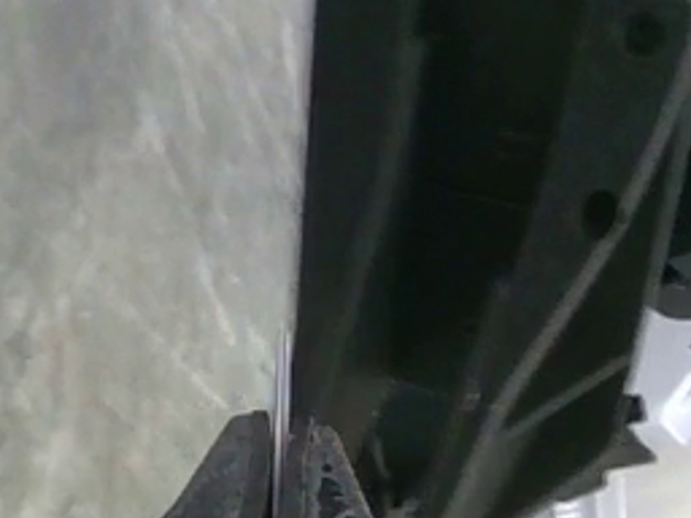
1. what depth is the surface at [214, 41] at
0.582 m
2. how far away is the surface at [85, 454] from the camera in this shot
0.395 m
3. From where the camera stands, is the surface at [133, 1] or the surface at [468, 31] closer?
the surface at [468, 31]
4. Can you tell if the surface at [303, 12] is more than 0.5 m away from the camera? Yes or no?
yes
5. dist the surface at [468, 31] to the surface at [133, 1]?
0.312 m
6. What distance separates the surface at [673, 101] from the camera?
0.210 m
7. Could you estimate how far the surface at [354, 449] is from the camera?
0.231 m
8. I'm wondering how far the surface at [85, 454] is from the surface at [214, 41].
0.256 m
